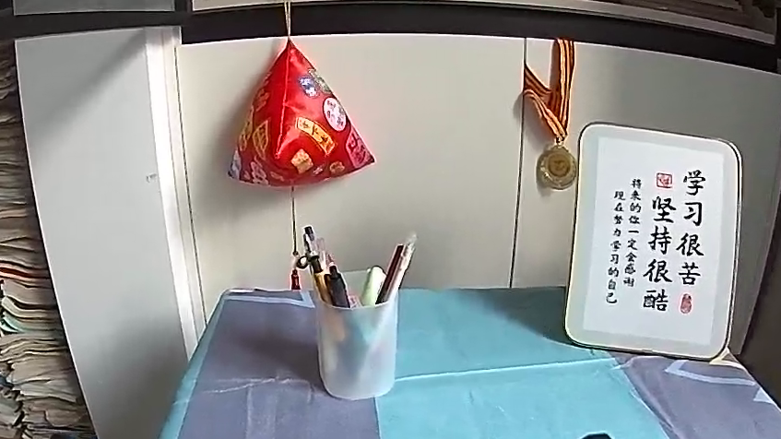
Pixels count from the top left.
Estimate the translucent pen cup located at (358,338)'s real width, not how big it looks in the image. Approximately 2.6 inches.
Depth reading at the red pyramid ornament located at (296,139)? Approximately 26.7 inches.
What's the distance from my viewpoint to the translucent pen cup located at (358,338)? Approximately 18.6 inches.
